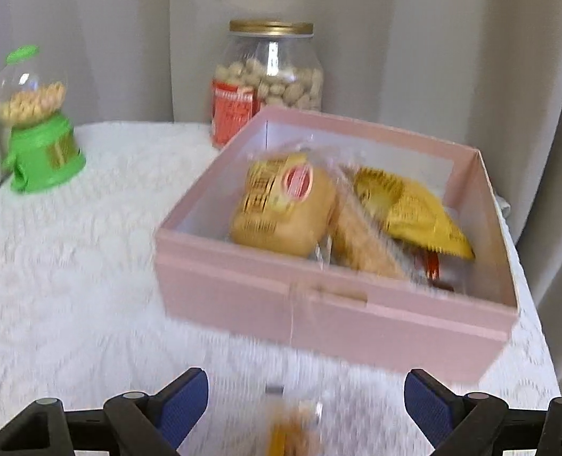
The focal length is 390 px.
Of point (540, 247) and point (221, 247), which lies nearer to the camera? Point (221, 247).
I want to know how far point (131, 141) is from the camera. Approximately 440 millimetres.
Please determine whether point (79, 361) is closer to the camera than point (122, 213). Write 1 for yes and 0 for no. 1
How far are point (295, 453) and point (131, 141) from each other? Approximately 392 millimetres.
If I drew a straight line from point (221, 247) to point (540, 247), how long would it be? Approximately 439 millimetres.
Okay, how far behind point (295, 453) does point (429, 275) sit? Approximately 105 millimetres.
